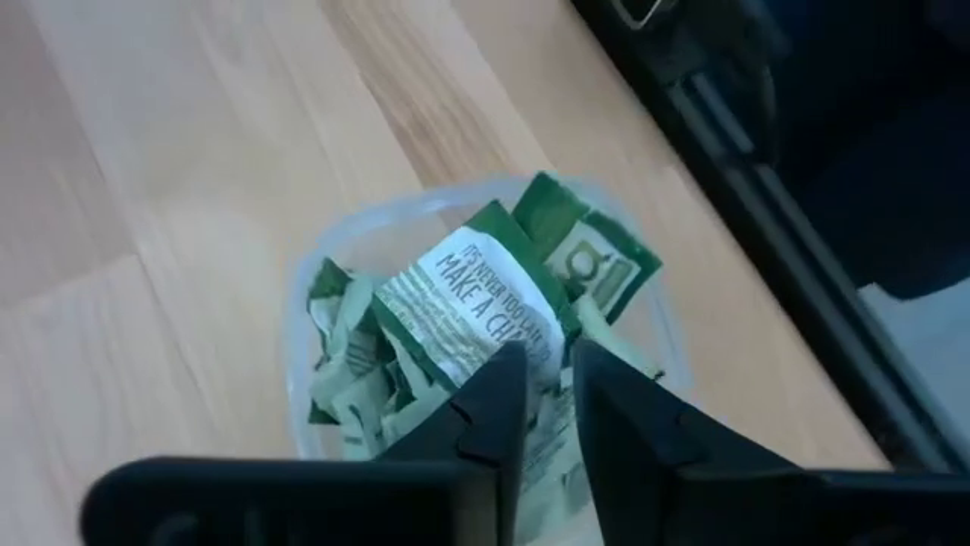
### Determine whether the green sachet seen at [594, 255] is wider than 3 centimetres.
no

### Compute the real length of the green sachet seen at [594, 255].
3.3 centimetres

